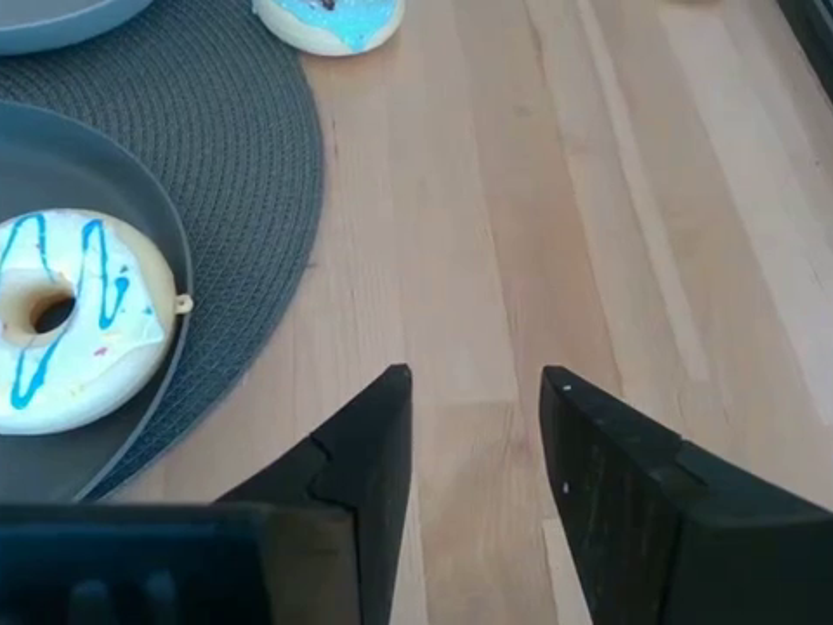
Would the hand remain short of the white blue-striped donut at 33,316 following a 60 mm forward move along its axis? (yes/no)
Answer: yes
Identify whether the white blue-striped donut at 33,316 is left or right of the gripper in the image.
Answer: left
